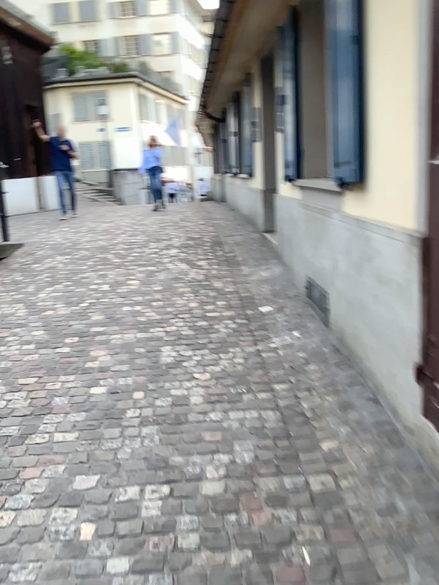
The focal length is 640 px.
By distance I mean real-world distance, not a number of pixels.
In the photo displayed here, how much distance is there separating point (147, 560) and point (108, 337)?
2.36 m

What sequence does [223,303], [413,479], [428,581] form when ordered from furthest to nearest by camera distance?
1. [223,303]
2. [413,479]
3. [428,581]

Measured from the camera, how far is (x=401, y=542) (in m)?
2.06

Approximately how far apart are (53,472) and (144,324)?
1.97 m

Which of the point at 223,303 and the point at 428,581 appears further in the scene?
the point at 223,303

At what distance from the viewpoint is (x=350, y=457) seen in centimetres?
260

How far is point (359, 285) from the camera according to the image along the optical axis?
318 cm

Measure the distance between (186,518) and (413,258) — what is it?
127cm

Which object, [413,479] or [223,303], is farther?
[223,303]

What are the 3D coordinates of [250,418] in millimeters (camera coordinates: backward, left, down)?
(-3032, -147, 597)

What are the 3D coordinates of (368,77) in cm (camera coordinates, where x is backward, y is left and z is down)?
(-282, -66, -96)

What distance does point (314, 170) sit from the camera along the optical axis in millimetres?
4308

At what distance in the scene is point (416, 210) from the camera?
2365 mm

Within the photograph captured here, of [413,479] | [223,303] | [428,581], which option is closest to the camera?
[428,581]

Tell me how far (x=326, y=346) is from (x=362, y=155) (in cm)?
134

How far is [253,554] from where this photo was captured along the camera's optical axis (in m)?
2.07

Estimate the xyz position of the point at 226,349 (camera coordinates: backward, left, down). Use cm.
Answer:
(-398, -4, 35)

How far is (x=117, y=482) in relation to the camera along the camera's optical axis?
100 inches

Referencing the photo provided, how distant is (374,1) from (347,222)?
1092 millimetres

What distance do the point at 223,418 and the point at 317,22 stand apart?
109 inches

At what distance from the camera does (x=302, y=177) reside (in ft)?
15.4

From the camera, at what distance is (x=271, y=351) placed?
12.8 ft
